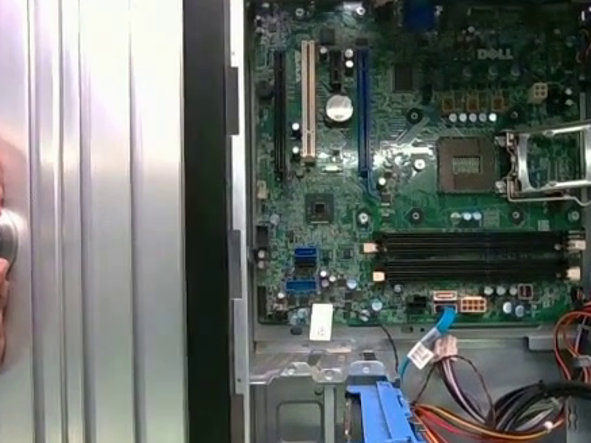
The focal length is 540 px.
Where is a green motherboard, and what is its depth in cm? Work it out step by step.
Position in the image: (387, 223)
Edges: (417, 33), (417, 323)
Apparent span = 323 − 33 = 290 px
Real span ≈ 21.9 cm
Depth = focal length × real span ÷ apparent span = 540 × 21.9 ÷ 290 = 40.8 cm
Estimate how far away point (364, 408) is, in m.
0.19
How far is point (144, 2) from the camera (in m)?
0.41
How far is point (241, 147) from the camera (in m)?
0.25
